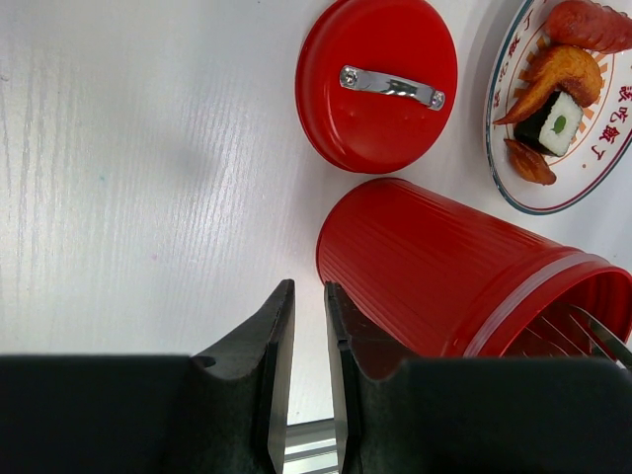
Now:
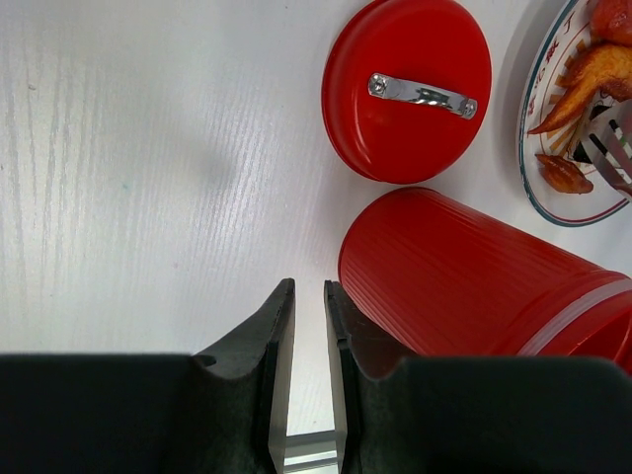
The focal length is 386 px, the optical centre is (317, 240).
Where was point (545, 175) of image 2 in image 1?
[512, 162]
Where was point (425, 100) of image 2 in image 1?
[394, 91]
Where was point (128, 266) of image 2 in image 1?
[107, 258]
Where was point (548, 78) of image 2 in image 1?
[511, 73]
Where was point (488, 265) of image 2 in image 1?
[456, 245]
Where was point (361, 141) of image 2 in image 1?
[335, 133]
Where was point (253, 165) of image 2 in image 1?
[229, 157]
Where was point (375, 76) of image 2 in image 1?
[346, 68]
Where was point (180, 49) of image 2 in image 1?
[154, 42]
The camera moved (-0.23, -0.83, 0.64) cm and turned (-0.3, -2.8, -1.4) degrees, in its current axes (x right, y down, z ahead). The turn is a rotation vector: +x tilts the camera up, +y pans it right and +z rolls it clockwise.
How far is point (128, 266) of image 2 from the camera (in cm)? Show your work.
Same point in image 1: (107, 258)
Lens distortion: small
With the camera's turn undone = (107, 258) rotated by (0.3, 2.8, 1.4) degrees = (131, 251)
Disparity in y = 251 − 266 = -15 px
Pixels from centre = 251 − 240 = 11 px
Depth = (focal length × move down − pixels from centre × move ahead) / disparity = (386 × (-0.83) − 11 × 0.64) / (-15) = (-320.38 − 7.04) / (-15) = -327.42 / (-15) = 21.8 cm
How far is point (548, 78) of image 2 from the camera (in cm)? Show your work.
Same point in image 1: (511, 73)
Lens distortion: small
With the camera's turn undone = (511, 73) rotated by (0.3, 2.8, 1.4) degrees = (540, 71)
Disparity in x = 540 − 548 = -8 px, too small to triangulate
Estimated depth ≈ 27.0 cm
